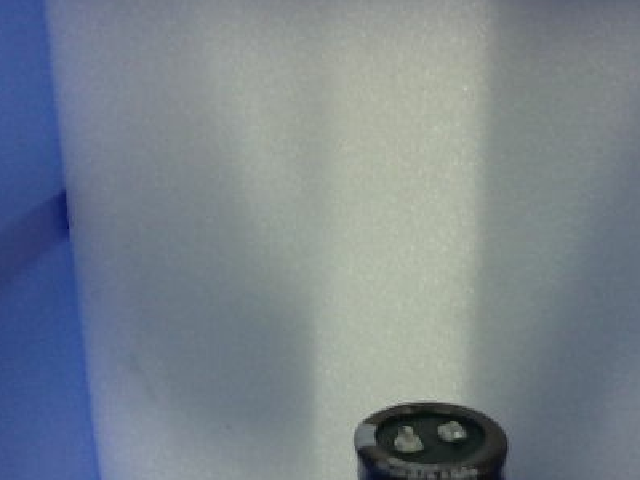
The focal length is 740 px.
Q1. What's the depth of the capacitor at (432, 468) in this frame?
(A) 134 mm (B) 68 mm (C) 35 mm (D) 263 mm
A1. (A) 134 mm

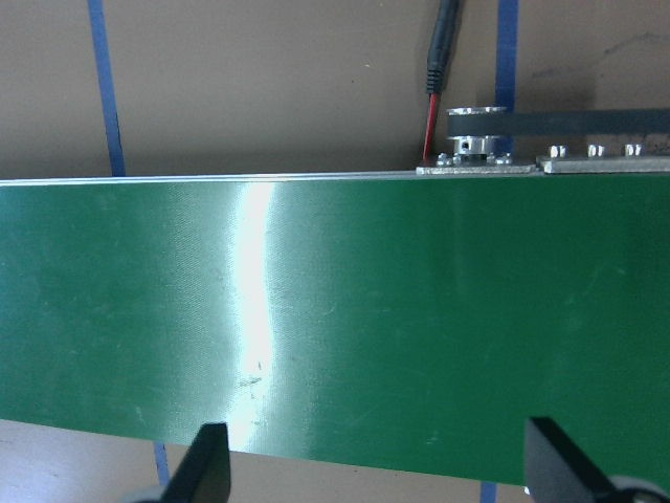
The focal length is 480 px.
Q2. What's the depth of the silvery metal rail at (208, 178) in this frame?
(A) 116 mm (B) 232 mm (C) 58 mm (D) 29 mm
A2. (B) 232 mm

